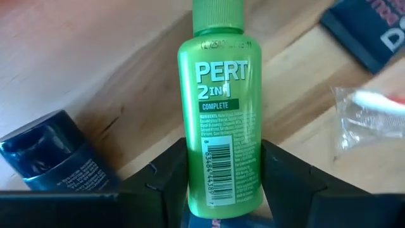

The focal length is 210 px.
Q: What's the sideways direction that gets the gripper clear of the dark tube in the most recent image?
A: Right
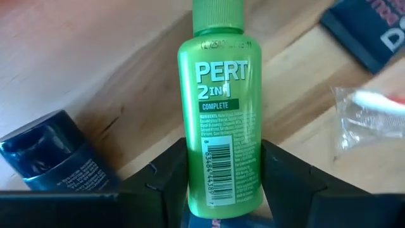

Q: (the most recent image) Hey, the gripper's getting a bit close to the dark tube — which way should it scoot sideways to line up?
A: Left
